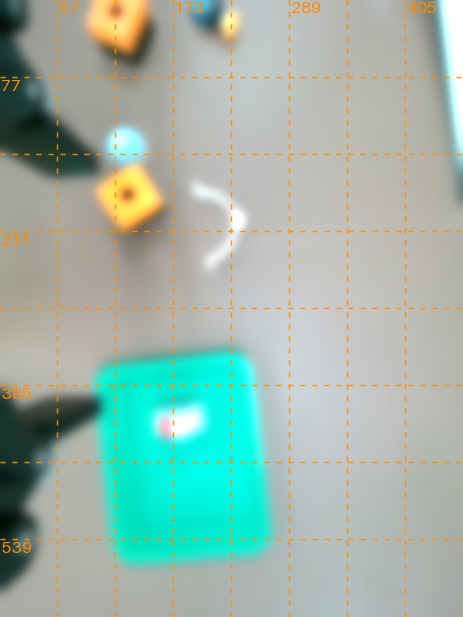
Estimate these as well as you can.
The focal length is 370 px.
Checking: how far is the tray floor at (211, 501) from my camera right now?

62.9 cm.

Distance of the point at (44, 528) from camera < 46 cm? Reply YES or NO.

NO.

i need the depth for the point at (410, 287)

61.5 cm.

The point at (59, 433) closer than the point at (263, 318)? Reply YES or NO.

YES.

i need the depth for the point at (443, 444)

60.7 cm.

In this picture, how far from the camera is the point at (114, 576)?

63.9 cm.

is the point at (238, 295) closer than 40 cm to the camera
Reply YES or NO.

NO.

